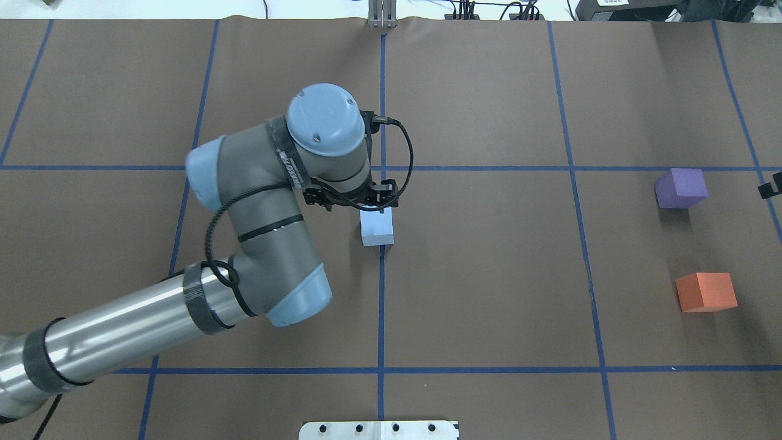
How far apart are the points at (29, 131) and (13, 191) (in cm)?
14.1
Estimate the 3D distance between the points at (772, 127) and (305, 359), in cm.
110.6
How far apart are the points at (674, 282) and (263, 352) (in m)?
0.782
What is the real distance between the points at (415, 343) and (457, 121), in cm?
48.0
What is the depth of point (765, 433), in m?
0.733
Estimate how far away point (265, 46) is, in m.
1.014
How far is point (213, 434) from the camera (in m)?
0.715
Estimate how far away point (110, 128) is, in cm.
92.7
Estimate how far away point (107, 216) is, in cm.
85.3
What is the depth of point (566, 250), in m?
0.840
